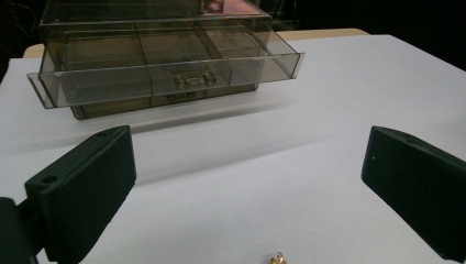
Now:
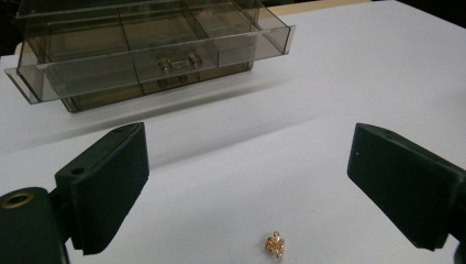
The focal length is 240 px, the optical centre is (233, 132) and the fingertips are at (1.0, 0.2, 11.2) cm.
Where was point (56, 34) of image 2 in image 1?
[70, 42]
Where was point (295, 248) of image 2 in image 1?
out of view
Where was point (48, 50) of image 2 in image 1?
[65, 57]
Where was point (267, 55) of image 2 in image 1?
[276, 78]
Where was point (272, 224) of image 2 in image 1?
[275, 244]
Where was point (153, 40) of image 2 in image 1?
[167, 55]
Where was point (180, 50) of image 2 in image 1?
[195, 67]
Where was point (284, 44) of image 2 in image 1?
[292, 69]
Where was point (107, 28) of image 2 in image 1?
[119, 39]
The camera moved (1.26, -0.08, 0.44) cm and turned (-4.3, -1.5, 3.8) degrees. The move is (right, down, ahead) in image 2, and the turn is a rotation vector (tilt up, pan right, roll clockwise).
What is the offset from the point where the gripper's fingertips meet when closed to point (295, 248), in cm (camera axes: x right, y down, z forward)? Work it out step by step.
In image 1: out of view, so can't triangulate
Depth by eye ≈ 18.4 cm
Right of the camera = (x - centre x) · depth / focal length = (295 - 233) · 18.4 / 240 = 4.8 cm
Down from the camera = (y - centre y) · depth / focal length = (248 - 132) · 18.4 / 240 = 8.9 cm
Offset = (right, down, depth) - fingertips = (4.8, 8.9, 18.4) - (1.0, 0.2, 11.2) = (3.8, 8.7, 7.2) cm
Would closing now pinch that exact spot? no
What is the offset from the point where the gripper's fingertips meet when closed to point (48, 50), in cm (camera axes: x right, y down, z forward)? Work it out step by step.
In image 1: (65, 57)
Lens distortion: small
Without the rotation = (65, 57) rotated by (4.3, 1.5, -3.8) degrees = (65, 50)
Disparity in x = 65 - 48 = 17 px
Pixels from centre = 65 - 233 = -168 px
Depth = (focal length · move right - pixels from centre · move ahead) / disparity = (240 · 1.26 - (-168) · 0.44) / 17 = (302.4 - (-73.92)) / 17 = 376.32 / 17 = 22.1 cm
Right of the camera ≈ -17.2 cm
Down from the camera ≈ -7.7 cm
Offset = (right, down, depth) - fingertips = (-17.2, -7.7, 22.1) - (1.0, 0.2, 11.2) = (-18.2, -7.9, 10.9) cm
Would closing now pinch that exact spot? no
